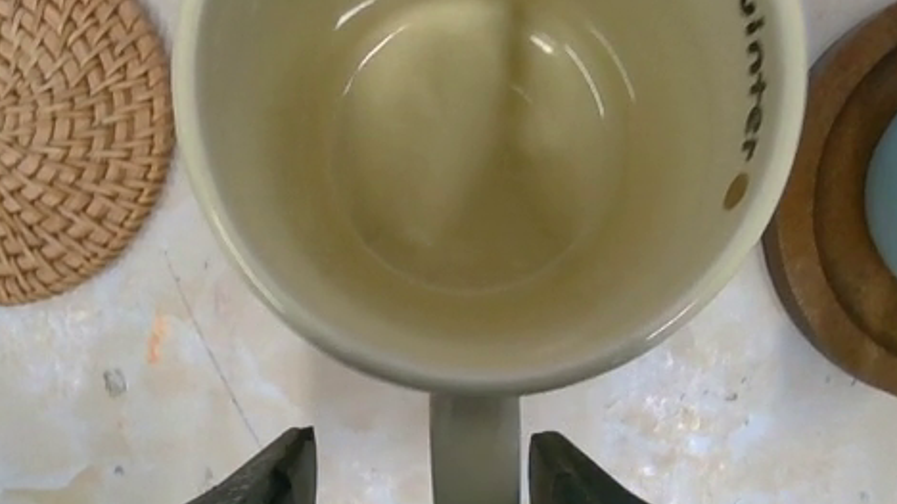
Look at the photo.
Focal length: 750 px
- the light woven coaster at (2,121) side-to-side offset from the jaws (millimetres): left: 107
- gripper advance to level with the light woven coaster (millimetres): 84
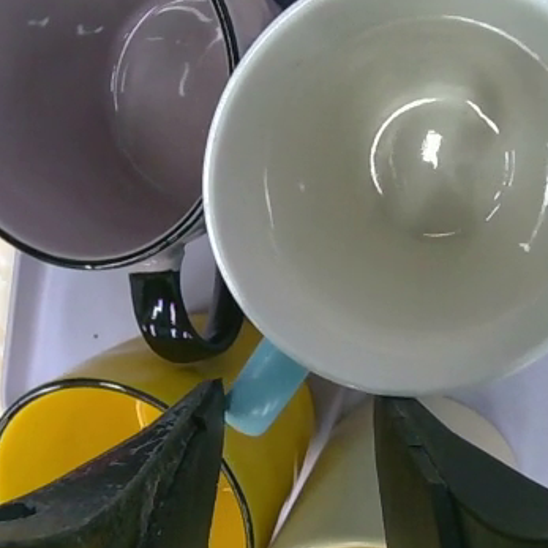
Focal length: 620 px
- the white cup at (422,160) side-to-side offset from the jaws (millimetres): right: 37
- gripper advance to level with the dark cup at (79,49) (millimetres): 117
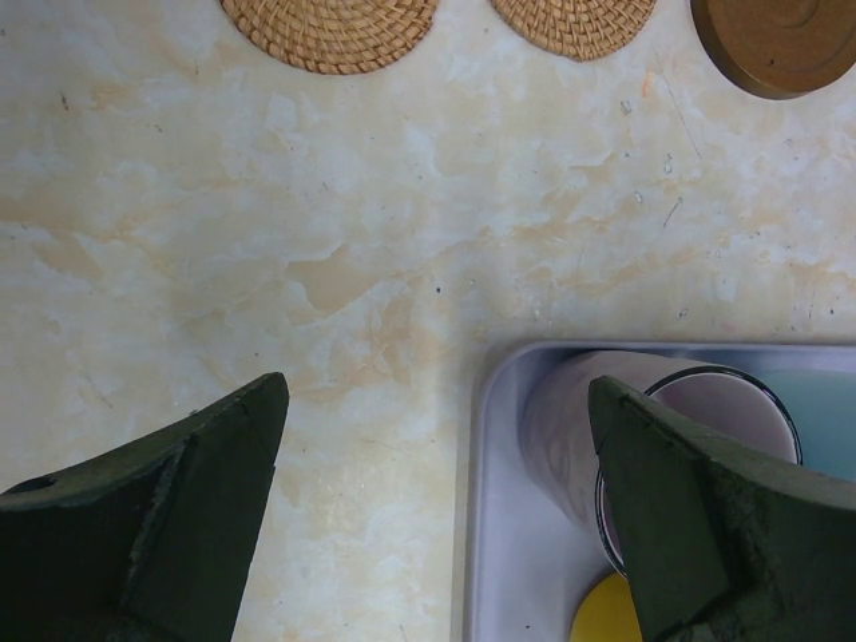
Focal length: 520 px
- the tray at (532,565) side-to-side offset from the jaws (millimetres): right: 51
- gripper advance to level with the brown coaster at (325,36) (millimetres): 169
